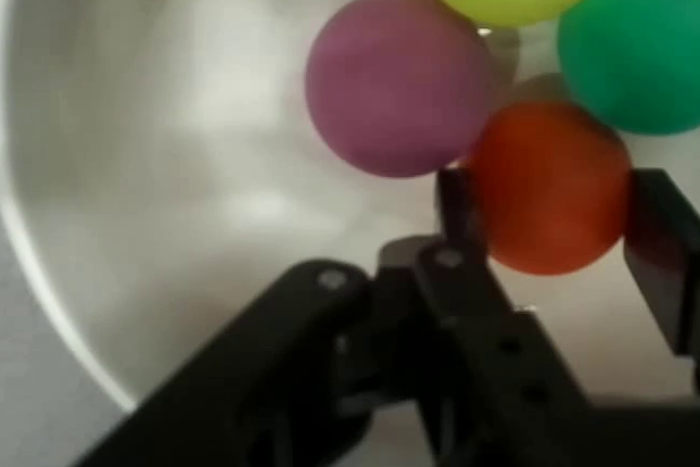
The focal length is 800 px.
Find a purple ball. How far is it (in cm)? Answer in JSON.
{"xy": [399, 65], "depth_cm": 15.4}
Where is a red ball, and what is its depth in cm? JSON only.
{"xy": [549, 166], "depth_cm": 15.7}
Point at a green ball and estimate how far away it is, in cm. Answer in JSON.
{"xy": [660, 33], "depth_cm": 15.0}
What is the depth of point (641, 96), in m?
0.157
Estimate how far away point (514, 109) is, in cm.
16.8
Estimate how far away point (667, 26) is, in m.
0.150
